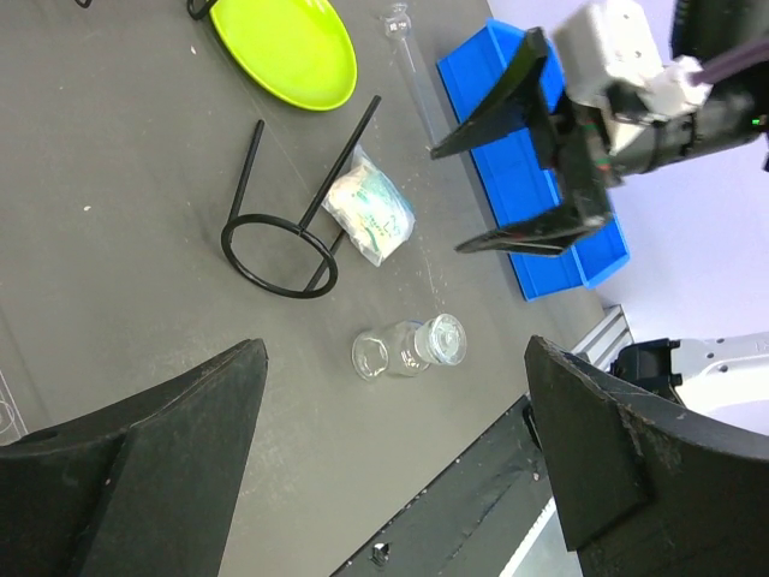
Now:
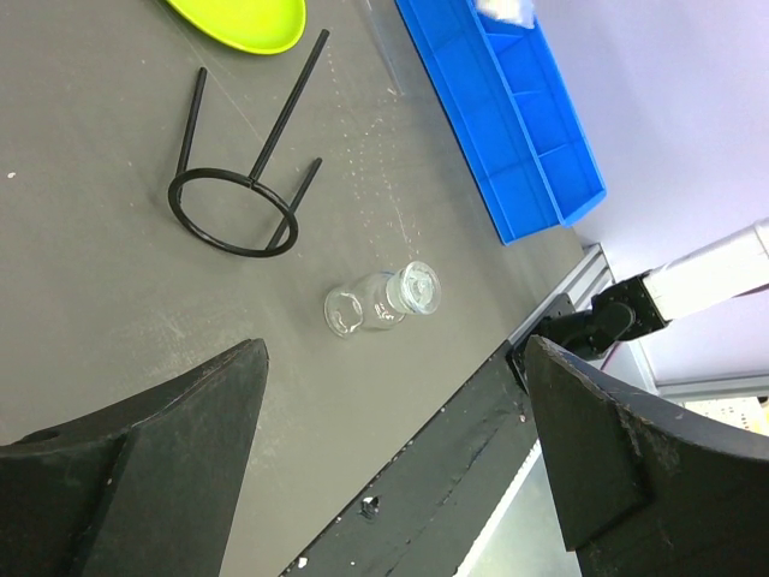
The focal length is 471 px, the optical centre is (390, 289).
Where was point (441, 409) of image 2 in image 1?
[456, 460]
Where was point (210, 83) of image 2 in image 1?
[266, 135]
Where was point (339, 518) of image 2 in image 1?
[350, 562]
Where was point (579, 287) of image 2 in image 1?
[599, 348]
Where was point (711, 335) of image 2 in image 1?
[732, 408]
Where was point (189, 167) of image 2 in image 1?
[242, 212]
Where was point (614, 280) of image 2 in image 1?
[634, 342]
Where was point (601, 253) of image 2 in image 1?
[621, 314]
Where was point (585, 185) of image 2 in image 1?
[610, 249]
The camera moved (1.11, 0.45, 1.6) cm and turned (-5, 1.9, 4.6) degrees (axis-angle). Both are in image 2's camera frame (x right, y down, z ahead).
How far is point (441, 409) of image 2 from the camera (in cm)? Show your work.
Match in image 1: (456, 460)
Lens distortion: small
Corrected for the turn = (456, 460) rotated by (5, -1.9, -4.6) degrees = (450, 409)
Shift in x = 450 − 441 = 9 px, too small to triangulate
Estimated depth ≈ 44.7 cm
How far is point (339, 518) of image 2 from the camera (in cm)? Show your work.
Match in image 1: (350, 562)
Lens distortion: small
Corrected for the turn = (350, 562) rotated by (5, -1.9, -4.6) degrees = (356, 513)
Shift in x = 356 − 339 = 17 px
Pixels from centre = 356 − 390 = -34 px
Depth = (focal length × move right − pixels from centre × move ahead) ÷ shift = (471 × 1.11 − (-34) × 1.6) ÷ 17 = (522.81 − (-54.4)) ÷ 17 = 577.21 ÷ 17 = 34.0 cm
